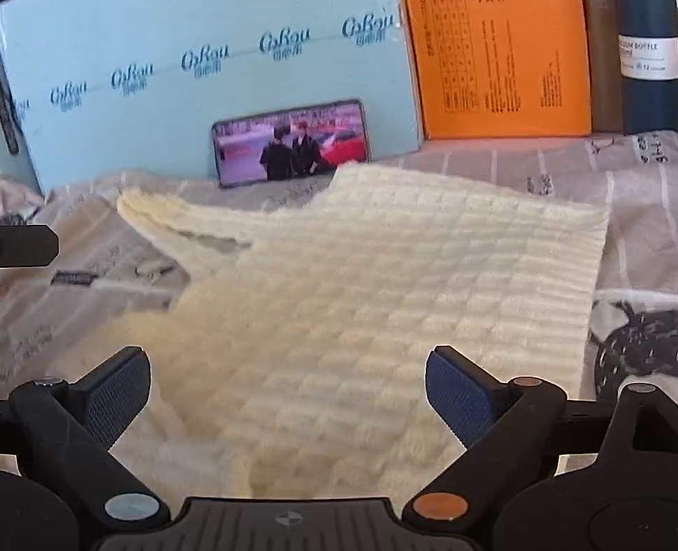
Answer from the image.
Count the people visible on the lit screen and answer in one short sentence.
There are two people on the screen.
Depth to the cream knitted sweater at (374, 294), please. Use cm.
About 27.9 centimeters
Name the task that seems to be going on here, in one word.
Folding
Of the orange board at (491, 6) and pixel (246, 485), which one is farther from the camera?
The orange board at (491, 6)
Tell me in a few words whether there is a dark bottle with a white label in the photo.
Yes, there is.
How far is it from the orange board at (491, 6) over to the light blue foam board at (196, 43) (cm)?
About 31.9 centimeters
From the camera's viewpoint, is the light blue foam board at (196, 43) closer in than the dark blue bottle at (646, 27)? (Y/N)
N
